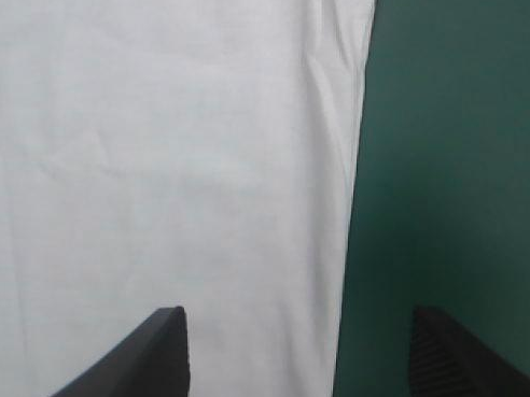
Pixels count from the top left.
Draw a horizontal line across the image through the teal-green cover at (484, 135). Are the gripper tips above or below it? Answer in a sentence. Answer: In the image, the gripper tips are below the teal-green cover at (484, 135).
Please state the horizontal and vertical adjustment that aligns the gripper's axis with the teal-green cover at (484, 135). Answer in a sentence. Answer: You'd move 70mm to the right and 28mm up.
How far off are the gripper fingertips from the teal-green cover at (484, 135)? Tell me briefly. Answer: 117mm.
